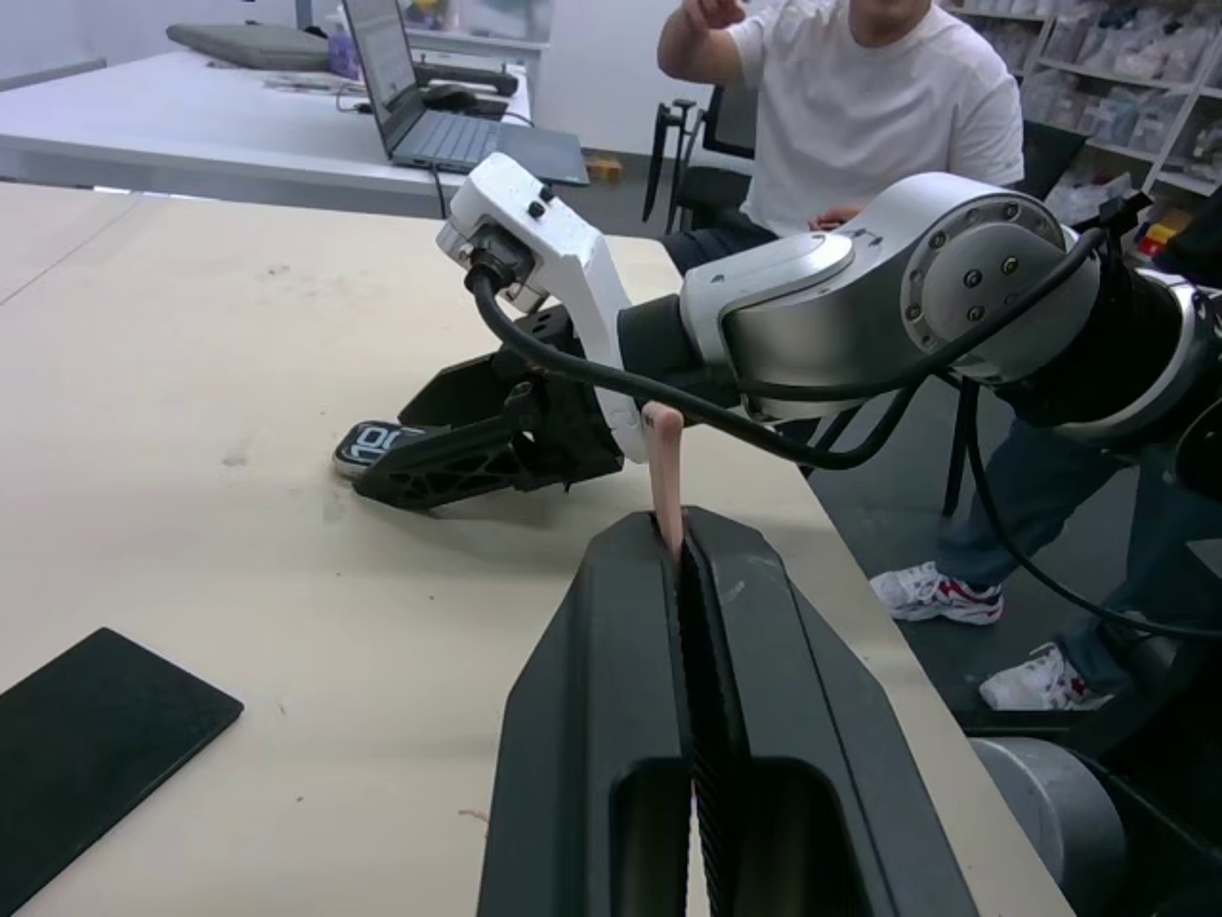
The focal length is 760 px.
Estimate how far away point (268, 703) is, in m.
0.213
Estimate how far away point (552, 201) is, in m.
0.260
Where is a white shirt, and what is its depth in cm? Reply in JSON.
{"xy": [860, 119], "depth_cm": 106.9}
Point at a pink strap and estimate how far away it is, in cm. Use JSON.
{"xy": [663, 421], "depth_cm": 9.0}
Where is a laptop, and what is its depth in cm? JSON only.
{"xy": [422, 138], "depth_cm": 101.7}
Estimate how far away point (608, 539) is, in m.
0.086
